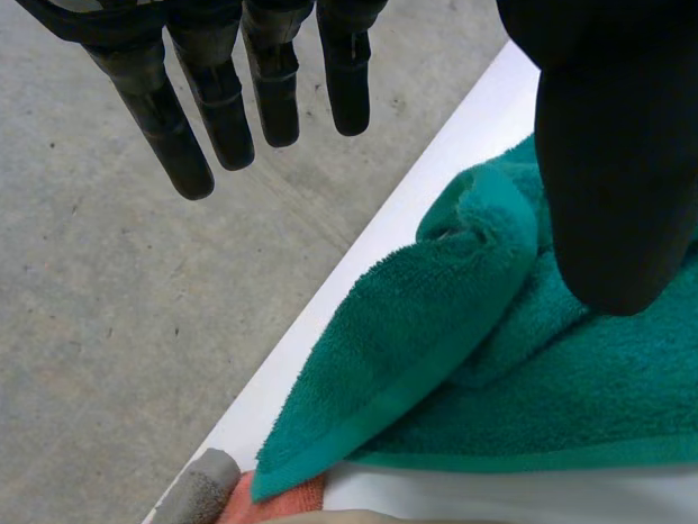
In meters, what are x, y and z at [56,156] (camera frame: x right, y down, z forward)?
(-0.299, -0.108, 0.451)

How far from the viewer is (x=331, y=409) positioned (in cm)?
22.4

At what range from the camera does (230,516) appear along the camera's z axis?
273 millimetres

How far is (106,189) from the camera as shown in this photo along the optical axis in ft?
1.534

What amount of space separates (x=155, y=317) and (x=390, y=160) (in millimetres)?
362

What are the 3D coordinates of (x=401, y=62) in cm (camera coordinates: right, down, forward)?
(7.6, -28.7, 63.4)

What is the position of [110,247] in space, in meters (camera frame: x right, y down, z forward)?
(-0.252, -0.015, 0.466)

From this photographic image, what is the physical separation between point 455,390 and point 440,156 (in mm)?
398

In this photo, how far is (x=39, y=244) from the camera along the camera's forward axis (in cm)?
44.0

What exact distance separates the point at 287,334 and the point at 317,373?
0.309m

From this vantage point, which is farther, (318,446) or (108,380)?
(108,380)

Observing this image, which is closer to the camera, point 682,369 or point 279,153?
point 682,369

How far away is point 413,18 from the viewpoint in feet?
2.124

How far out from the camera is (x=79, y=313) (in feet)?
1.475

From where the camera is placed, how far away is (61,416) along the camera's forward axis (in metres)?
0.437

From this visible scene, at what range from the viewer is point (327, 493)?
236 mm

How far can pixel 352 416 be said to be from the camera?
0.219m

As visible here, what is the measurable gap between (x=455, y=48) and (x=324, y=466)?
2.125ft

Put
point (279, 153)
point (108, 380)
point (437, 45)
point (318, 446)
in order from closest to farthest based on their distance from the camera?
point (318, 446) → point (108, 380) → point (279, 153) → point (437, 45)

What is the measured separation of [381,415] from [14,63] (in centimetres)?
49.9

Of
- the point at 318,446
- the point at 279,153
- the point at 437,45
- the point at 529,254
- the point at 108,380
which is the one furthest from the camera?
the point at 437,45

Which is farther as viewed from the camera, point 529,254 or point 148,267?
point 148,267

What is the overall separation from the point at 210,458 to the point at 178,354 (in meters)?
0.198
